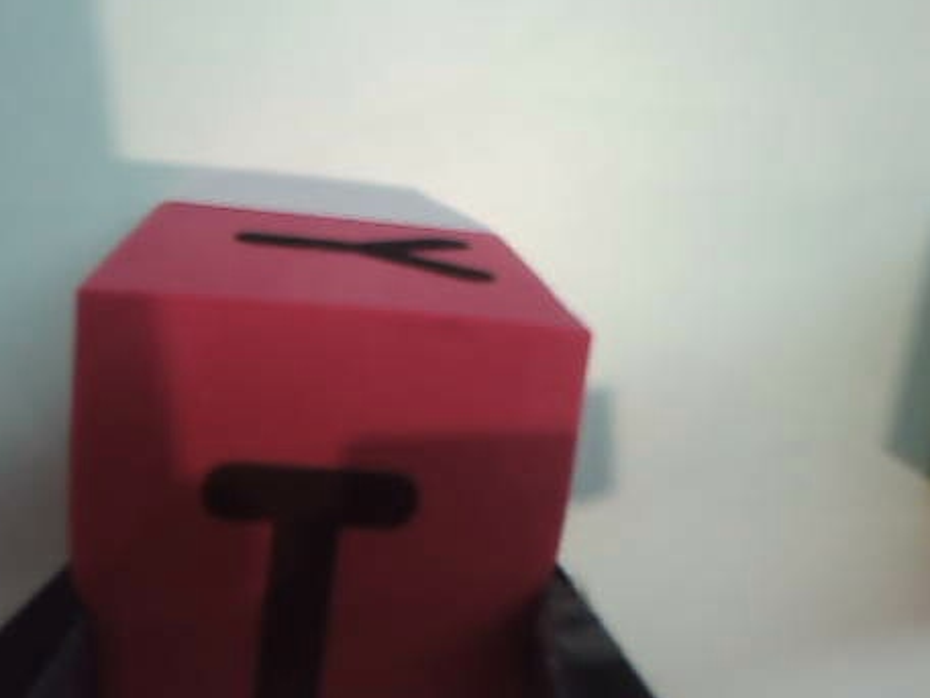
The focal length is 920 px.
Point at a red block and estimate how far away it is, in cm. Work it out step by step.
Position in the image: (325, 417)
Edge pixels: (71, 448), (570, 471)
Span in pixels = sqrt((570 - 71)**2 + (471 - 448)**2) = 500 px
True span ~ 4.7 cm
Distance = focal length * true span / span in pixels = 920 * 4.7 / 500 = 8.6 cm
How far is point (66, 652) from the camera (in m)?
0.08
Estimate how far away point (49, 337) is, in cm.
13.3
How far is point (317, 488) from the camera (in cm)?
8.8
